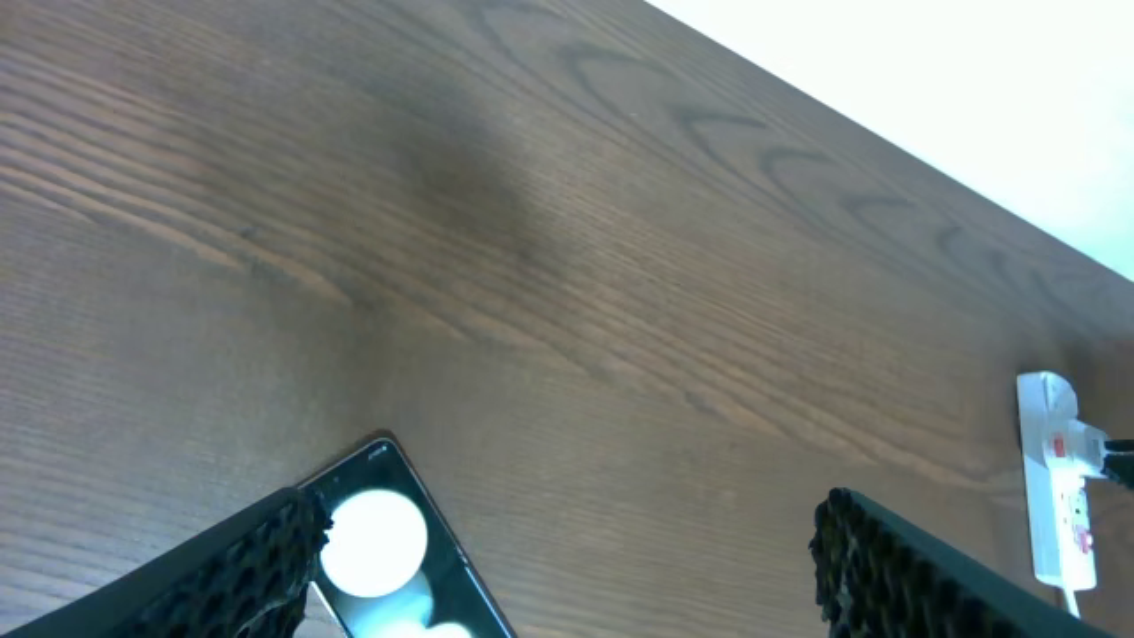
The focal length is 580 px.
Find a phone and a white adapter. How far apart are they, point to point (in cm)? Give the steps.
Phone: pixel (443, 605), depth ≈ 32.4 cm
White adapter: pixel (1065, 451), depth ≈ 53.5 cm
Gap in the image plane ≈ 53.7 cm
Depth gap = 53.5 − 32.4 = 21.1 cm
Straight-line distance = √(gap in the image plane² + depth gap²) = √(53.7² + 21.1²) = 57.7 cm
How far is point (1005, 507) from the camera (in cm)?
55.2
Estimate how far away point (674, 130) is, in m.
0.49
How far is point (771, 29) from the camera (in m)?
0.52
